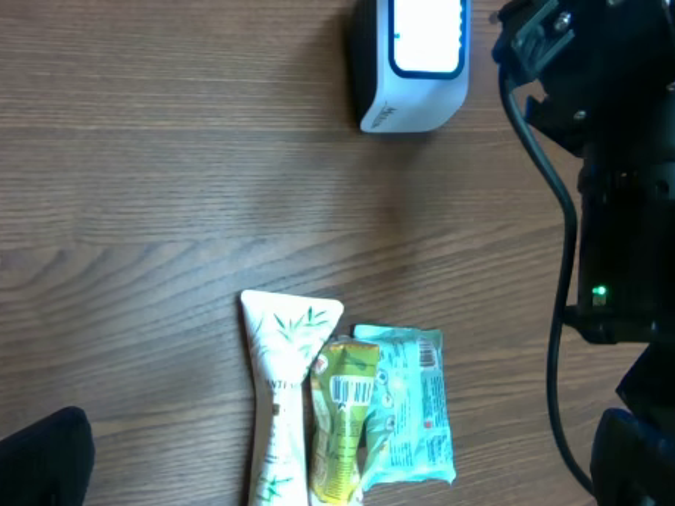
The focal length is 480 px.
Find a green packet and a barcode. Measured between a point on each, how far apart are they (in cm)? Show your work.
Green packet: pixel (409, 436), depth: about 37.2 cm
Barcode: pixel (350, 389), depth: about 34.3 cm
Offset in the image plane: about 6.5 cm
Depth offset = 37.2 - 34.3 = 2.9 cm
Straight-line distance = sqrt(offset in the image plane^2 + depth offset^2) = sqrt(6.5^2 + 2.9^2) = 7.1 cm
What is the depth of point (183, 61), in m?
0.389
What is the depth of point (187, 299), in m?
0.366
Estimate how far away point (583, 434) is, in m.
0.487
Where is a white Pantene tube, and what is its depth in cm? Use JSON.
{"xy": [291, 322], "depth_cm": 36.5}
